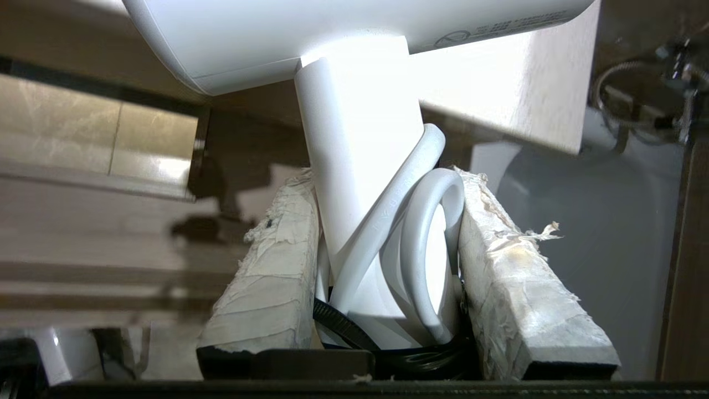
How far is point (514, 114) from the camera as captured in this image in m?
0.350

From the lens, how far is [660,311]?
93.2cm

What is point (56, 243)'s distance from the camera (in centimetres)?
66.1

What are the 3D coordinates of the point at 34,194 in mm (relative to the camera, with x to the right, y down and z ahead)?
(-585, -14, 642)

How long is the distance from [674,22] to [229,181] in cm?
87.0

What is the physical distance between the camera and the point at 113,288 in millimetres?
638

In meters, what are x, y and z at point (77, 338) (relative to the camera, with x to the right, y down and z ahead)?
(-0.557, 0.274, 0.707)

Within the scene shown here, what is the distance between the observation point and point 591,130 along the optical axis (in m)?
0.781

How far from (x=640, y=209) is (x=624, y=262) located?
15.1cm

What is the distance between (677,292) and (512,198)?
0.504 metres

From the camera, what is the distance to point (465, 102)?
1.062 feet

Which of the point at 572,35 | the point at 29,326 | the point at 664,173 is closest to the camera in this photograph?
the point at 572,35

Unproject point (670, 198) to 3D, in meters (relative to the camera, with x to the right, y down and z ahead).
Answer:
(0.834, -0.011, 0.929)

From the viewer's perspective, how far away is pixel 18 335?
656mm

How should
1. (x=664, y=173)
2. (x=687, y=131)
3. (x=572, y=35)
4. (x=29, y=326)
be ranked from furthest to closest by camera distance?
(x=664, y=173) > (x=687, y=131) > (x=29, y=326) > (x=572, y=35)

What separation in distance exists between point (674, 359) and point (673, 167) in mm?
542

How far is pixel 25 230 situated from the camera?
2.097ft

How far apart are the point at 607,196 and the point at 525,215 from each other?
0.255 m

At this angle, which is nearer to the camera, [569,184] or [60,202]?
[60,202]

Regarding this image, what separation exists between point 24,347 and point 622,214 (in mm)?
1393

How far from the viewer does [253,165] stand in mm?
810

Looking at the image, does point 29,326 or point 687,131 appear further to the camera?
point 687,131
